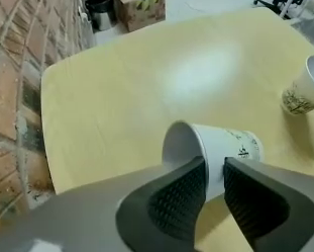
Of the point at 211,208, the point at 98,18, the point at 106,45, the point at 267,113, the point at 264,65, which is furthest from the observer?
the point at 98,18

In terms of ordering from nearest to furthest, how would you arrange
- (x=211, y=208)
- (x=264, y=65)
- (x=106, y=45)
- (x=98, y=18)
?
(x=211, y=208) → (x=264, y=65) → (x=106, y=45) → (x=98, y=18)

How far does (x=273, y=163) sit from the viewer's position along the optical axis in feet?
0.585

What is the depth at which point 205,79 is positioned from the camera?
23.5cm

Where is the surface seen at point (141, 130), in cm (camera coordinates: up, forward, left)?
(-0.7, 22.3, 2.1)

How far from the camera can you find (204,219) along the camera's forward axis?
0.177 meters

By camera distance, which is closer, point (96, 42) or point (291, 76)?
point (291, 76)

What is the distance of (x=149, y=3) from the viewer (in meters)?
1.127

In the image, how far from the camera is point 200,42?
0.263 metres

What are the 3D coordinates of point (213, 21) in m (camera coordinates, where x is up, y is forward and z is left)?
(0.239, 0.281, -0.118)

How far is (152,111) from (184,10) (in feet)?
5.885

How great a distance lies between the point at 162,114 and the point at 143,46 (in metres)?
0.143

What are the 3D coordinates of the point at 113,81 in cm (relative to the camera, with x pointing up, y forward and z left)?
(6.9, 25.4, 7.4)

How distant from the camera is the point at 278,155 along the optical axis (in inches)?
7.09

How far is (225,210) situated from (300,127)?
0.586 ft

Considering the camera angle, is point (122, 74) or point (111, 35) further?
point (111, 35)

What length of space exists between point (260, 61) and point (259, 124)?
14.0 cm

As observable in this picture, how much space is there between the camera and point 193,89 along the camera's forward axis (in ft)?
0.761

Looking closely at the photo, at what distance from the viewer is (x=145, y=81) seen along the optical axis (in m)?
0.247

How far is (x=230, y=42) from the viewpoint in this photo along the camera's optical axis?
25.6cm

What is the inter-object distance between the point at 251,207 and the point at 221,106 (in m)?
0.168

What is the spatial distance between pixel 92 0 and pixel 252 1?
2192 mm

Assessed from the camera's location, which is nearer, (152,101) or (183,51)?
(152,101)
